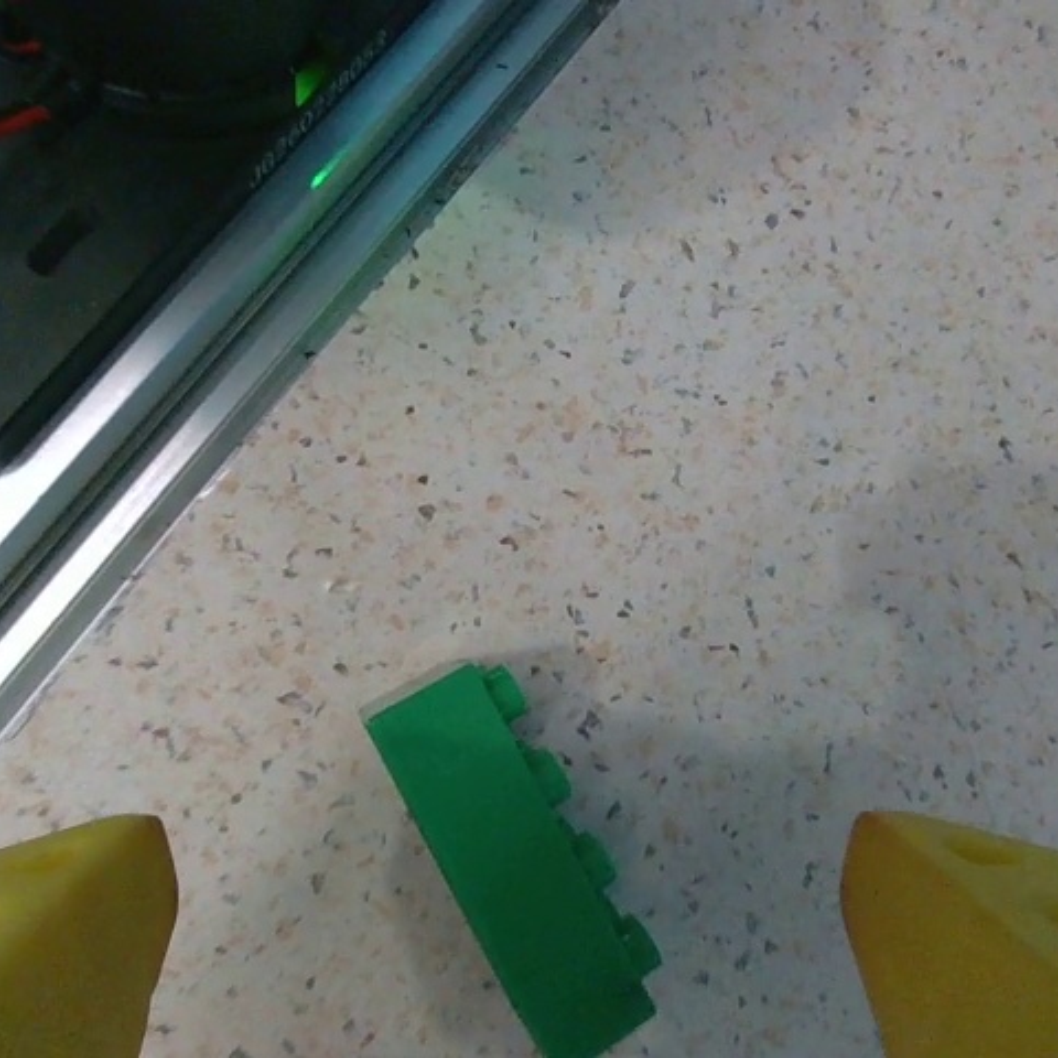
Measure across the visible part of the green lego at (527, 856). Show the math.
True span ≈ 2.2 cm
Edge pixels: (456, 895), (574, 832)
Span in pixels = √((574 − 456)² + (895 − 832)²) = 134 px
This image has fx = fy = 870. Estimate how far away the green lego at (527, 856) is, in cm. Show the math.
Depth = focal length × true span / span in pixels = 870 × 2.2 / 134 = 14.3 cm
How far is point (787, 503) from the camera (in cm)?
18.8
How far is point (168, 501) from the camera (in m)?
0.164
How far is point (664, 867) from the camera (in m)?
0.170
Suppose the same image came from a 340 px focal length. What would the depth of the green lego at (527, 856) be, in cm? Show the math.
Depth = focal length × true span / span in pixels = 340 × 2.2 / 134 = 5.6 cm
